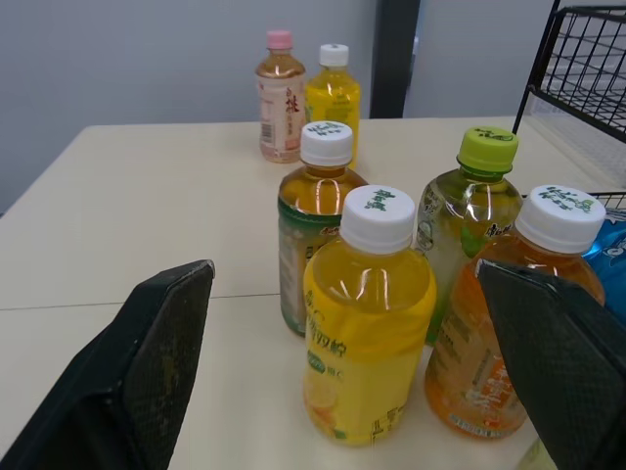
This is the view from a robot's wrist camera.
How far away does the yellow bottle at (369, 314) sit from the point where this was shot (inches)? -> 6.4 inches
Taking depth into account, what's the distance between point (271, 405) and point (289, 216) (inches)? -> 4.8 inches
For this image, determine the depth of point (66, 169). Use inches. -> 19.4 inches
